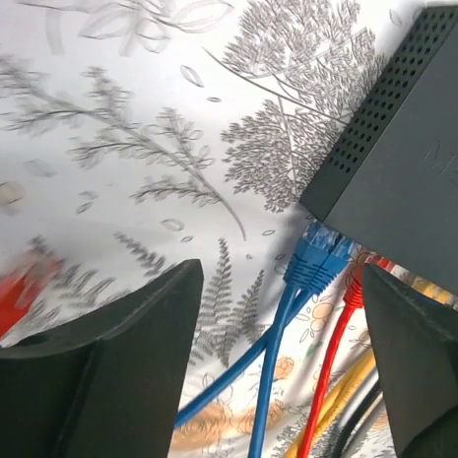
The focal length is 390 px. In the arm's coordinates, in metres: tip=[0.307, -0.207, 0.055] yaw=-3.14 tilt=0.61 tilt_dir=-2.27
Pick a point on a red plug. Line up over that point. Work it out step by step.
Red plug: pixel (12, 295)
Spot straight below the gripper: (250, 236)
Gap right in the picture ~ -0.097 m
Gap up in the picture ~ -0.009 m
Picture right, in the arm's axes = (cos(yaw), sin(yaw)) = (cos(-3.14), sin(-3.14)) = (-1.000, -0.002)
Picture up, in the arm's axes = (-sin(yaw), cos(yaw)) = (0.002, -1.000)
Move = gap right * picture right + gap up * picture up = -0.097 * (-1.000, -0.002) + (-0.009) * (0.002, -1.000) = (0.097, 0.009) m
Target = tip + move = (0.307, -0.207) + (0.097, 0.009) = (0.404, -0.198) m
Length of the move = sqrt(0.097**2 + 0.009**2) = 0.097 m
Lined up before moving (within 0.02 m)? 0.097 >= 0.02, so no
